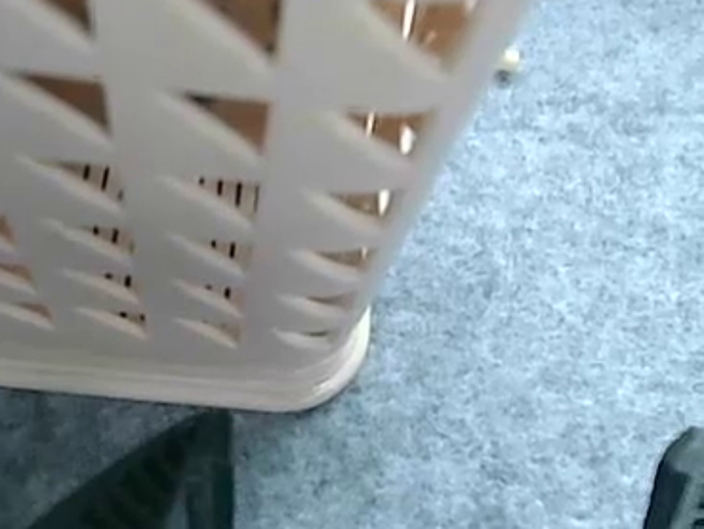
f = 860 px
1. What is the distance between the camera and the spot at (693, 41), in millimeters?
232 mm
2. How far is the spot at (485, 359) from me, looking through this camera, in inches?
7.3 in
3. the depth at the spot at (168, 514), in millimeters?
100 mm
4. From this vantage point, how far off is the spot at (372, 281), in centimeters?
12.9 cm
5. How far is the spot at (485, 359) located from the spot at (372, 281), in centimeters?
6.5 cm
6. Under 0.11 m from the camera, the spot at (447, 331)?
no
